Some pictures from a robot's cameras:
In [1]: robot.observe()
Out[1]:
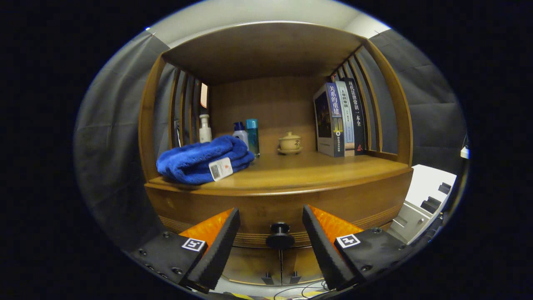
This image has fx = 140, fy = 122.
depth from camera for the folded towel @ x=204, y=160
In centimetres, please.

20.7 cm.

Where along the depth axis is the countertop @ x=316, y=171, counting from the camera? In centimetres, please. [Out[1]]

24.3 cm.

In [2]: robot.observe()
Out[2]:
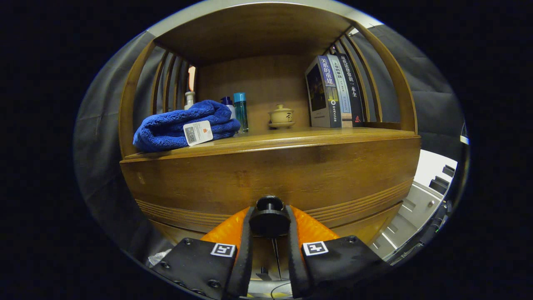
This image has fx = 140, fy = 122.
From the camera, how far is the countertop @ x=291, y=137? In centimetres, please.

15.0 cm.

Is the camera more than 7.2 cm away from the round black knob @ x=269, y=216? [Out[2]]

Yes.

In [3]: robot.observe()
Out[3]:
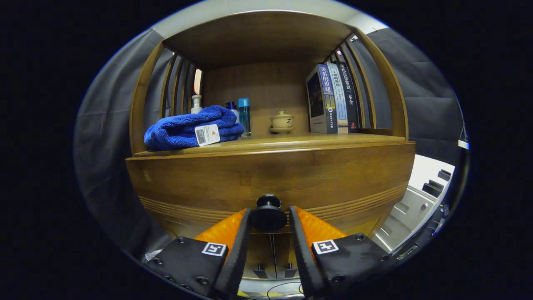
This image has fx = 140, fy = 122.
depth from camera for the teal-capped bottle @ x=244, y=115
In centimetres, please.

43.8 cm.

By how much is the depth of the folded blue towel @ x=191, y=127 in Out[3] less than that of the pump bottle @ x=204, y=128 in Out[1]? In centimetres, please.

25.5 cm.

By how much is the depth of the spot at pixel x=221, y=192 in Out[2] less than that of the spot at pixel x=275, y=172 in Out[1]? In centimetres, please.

11.3 cm.

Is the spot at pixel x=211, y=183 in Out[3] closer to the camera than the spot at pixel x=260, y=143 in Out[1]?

Yes.

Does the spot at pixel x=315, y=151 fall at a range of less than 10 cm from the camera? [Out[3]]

No.

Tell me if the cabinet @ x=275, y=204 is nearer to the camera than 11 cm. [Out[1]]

No.

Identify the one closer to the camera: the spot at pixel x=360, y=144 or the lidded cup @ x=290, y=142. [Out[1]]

The spot at pixel x=360, y=144.

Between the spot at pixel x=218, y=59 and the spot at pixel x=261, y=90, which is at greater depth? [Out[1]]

The spot at pixel x=261, y=90.

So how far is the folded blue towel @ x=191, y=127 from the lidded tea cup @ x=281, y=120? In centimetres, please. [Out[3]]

30.4 cm.

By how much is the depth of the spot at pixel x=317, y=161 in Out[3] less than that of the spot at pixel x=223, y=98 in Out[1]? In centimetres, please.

37.2 cm.

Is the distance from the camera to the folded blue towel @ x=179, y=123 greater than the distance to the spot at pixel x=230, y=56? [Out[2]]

No.

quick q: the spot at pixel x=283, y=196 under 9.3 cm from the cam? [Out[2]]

No.

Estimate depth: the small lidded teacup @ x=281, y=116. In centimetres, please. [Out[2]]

40.2 cm.

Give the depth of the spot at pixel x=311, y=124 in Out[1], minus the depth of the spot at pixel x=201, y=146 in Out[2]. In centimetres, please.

38.3 cm.

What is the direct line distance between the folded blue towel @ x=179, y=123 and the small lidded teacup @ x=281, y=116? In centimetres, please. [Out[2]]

30.5 cm.

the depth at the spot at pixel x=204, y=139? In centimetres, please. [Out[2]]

19.6 cm.

